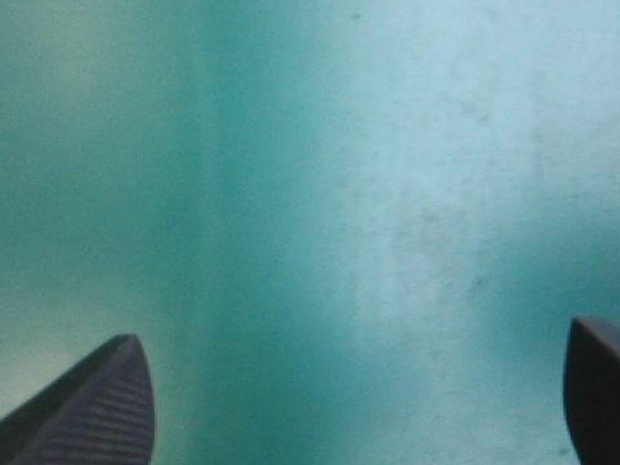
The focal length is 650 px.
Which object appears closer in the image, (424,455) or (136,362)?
(136,362)

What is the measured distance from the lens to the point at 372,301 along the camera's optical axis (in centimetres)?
29.5

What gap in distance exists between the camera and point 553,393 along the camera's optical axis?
0.954ft

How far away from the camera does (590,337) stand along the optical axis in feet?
0.35

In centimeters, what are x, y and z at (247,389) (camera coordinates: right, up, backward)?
(-2.7, -6.9, -28.9)

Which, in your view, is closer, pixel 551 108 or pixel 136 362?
pixel 136 362

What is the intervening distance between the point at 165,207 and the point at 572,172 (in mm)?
193

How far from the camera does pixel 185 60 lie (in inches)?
12.30

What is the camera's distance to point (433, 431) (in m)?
0.29

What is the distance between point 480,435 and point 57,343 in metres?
0.19

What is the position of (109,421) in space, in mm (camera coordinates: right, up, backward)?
(-31, -29, -104)

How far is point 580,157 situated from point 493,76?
2.27 inches

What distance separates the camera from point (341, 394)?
289 mm

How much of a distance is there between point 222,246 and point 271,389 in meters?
0.07

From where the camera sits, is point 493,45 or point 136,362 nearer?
point 136,362

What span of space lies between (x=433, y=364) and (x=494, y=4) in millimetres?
180

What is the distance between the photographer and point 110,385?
0.10 m

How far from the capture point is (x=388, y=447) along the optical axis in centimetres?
28.7

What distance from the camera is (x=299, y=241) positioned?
0.30 metres

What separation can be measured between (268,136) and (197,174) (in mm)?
37

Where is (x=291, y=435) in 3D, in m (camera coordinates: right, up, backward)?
(-0.008, -0.088, -0.286)
